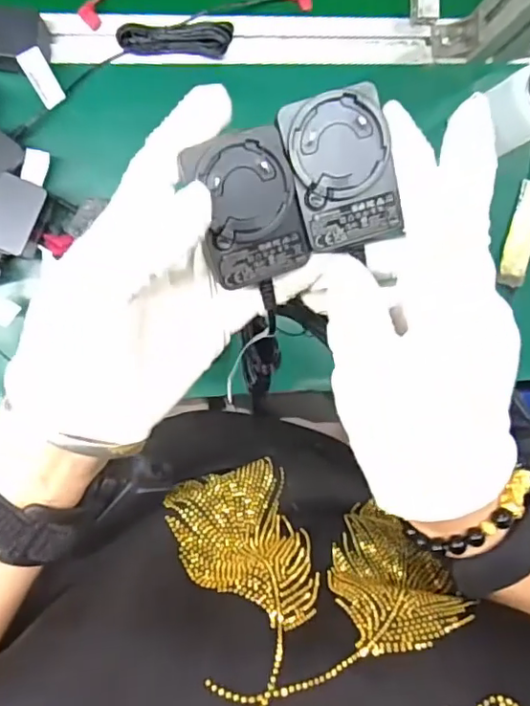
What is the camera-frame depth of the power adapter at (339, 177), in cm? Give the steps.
Opposite edges: (322, 92), (365, 243)
Actual span across the view ≈ 6.3 cm
Span in the image = sqrt((365 - 322)^2 + (243 - 92)^2) = 157 px
Focal length ≈ 570 px
Depth = focal length * actual span / span in the image = 570 * 6.3 / 157 = 22.9 cm
